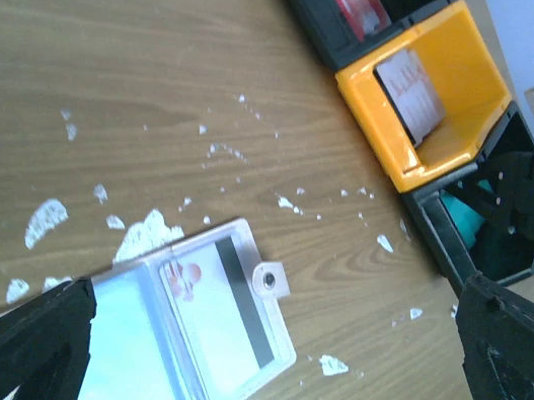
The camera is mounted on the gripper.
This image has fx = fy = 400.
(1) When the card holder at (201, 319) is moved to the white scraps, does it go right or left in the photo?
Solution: Left
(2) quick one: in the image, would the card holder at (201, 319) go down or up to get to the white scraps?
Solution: Up
